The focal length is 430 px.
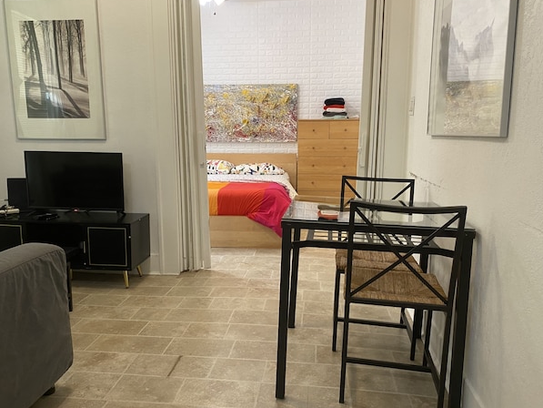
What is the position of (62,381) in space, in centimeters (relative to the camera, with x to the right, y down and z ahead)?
(-102, 86, 206)

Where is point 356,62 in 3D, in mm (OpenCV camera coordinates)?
(1207, -1997, 6023)

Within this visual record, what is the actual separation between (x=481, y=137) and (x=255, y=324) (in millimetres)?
1709

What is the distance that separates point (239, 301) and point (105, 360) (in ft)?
3.40

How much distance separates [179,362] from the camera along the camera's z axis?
88.1 inches

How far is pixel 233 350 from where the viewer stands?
7.80ft

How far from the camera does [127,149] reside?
3524 millimetres

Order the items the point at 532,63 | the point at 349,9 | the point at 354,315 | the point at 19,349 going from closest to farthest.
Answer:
the point at 532,63
the point at 19,349
the point at 354,315
the point at 349,9

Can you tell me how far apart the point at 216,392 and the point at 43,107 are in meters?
2.82

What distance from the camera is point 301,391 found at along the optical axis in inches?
79.0

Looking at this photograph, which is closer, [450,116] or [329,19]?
[450,116]

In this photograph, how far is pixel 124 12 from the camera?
3.34m

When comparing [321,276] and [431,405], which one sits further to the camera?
[321,276]

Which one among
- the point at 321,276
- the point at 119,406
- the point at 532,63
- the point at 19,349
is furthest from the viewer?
the point at 321,276

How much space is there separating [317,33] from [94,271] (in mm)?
4382

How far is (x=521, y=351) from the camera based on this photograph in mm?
1362

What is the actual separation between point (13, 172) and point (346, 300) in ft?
10.6

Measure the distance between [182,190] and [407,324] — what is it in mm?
2037

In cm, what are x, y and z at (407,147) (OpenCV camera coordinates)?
(103, -42, 323)

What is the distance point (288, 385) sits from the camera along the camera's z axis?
80.8 inches

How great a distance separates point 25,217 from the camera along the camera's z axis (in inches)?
132

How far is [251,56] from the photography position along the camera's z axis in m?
6.17

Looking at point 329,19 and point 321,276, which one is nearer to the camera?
point 321,276
